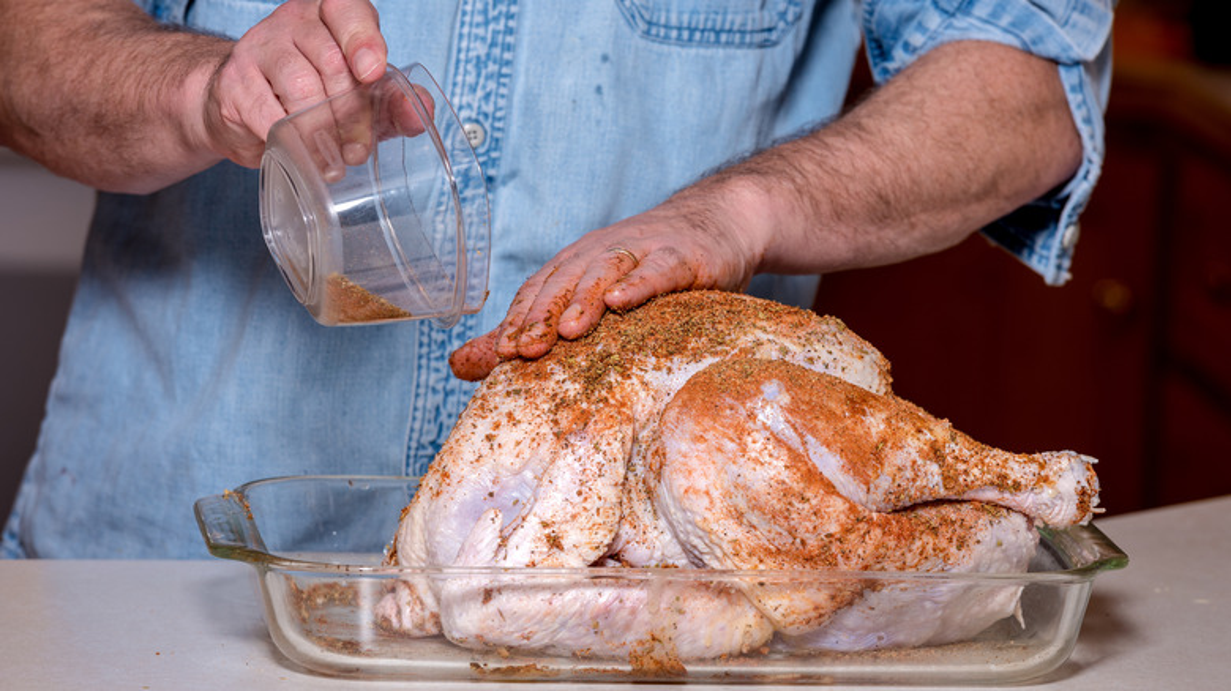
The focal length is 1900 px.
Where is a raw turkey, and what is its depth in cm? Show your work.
Position in the image: (718, 494)
Opposite edges: (403, 513), (1097, 488)
Apparent size = sqrt((1097 - 403)^2 + (513 - 488)^2) = 694 px
Physical size: about 29.6 cm
Depth = focal length * physical size / apparent size = 1900 * 29.6 / 694 = 81.0 cm
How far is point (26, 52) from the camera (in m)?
1.05
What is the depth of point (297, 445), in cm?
109.7
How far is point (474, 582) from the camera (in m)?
0.77
